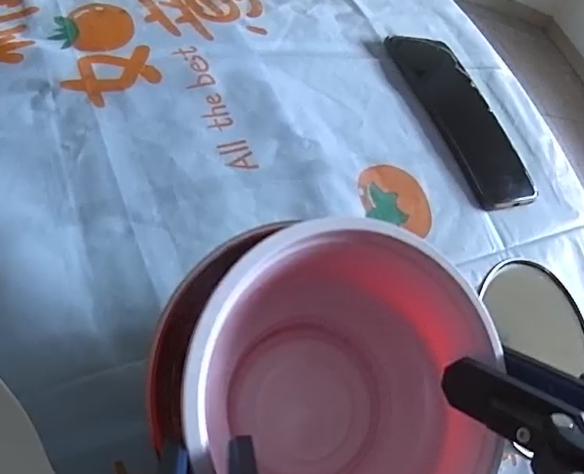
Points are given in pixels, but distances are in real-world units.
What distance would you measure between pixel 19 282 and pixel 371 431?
0.167 m

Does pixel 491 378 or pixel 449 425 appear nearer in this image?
pixel 491 378

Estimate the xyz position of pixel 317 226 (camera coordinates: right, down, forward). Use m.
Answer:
(0.008, -0.003, 0.145)

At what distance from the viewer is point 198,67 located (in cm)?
27.6

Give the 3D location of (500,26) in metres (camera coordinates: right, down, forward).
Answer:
(1.312, -1.342, 2.464)

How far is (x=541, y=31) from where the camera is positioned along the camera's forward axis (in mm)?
2810

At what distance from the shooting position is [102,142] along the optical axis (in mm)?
230

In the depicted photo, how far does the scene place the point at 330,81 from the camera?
312 millimetres

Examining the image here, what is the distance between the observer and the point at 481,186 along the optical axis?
311mm

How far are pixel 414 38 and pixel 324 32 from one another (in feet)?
0.278

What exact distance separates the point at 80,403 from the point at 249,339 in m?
0.079

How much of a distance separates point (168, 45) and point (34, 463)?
25.7cm

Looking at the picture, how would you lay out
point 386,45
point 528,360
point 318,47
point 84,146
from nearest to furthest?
point 528,360 < point 84,146 < point 318,47 < point 386,45

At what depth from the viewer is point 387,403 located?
175mm

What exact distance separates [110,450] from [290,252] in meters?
0.112

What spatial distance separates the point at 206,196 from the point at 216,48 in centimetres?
12.0

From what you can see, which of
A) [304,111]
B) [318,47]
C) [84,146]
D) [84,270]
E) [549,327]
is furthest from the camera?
[318,47]

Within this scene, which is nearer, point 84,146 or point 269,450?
point 269,450

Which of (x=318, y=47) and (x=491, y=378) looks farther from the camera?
(x=318, y=47)

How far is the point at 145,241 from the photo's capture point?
213mm

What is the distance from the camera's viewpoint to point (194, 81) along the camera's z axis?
27.0cm

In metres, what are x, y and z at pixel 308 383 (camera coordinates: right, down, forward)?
(0.007, 0.057, 0.176)

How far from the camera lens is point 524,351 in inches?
10.31
